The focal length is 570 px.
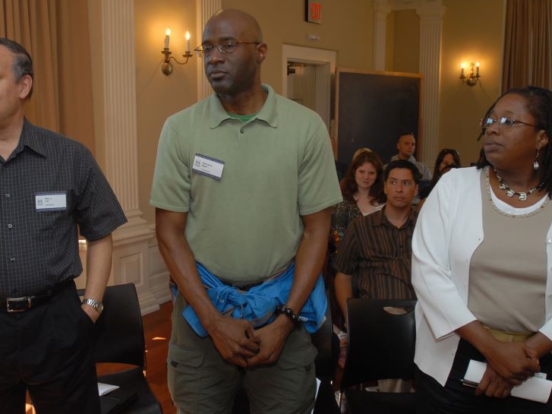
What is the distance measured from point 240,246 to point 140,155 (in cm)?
329

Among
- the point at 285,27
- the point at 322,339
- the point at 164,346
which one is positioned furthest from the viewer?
the point at 285,27

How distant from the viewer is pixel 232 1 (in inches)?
215

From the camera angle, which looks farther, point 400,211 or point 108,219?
point 400,211

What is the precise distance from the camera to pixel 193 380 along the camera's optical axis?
64.0 inches

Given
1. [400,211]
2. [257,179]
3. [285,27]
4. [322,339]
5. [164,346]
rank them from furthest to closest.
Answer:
[285,27] → [164,346] → [400,211] → [322,339] → [257,179]

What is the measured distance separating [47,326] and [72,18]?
2985 millimetres

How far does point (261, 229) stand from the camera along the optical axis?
1592 mm

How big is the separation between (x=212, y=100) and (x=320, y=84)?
18.5 ft

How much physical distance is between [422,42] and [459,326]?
7.67 m

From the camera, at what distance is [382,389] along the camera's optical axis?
9.43ft

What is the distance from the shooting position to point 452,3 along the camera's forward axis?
8.62 metres

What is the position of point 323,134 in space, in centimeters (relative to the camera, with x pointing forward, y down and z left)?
(170, -22, -14)

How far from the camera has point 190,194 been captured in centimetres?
164

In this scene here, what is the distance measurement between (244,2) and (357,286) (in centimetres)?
366

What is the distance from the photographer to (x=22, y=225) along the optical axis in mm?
1605

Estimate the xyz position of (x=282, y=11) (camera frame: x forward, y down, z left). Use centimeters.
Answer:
(613, -213, -6)

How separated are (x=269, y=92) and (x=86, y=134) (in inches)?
109

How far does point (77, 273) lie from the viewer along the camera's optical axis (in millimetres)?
1760

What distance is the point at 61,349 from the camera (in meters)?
1.66

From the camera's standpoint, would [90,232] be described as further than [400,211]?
No

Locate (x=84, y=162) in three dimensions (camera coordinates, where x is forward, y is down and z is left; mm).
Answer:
(1779, -142, 617)

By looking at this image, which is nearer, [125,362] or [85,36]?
[125,362]
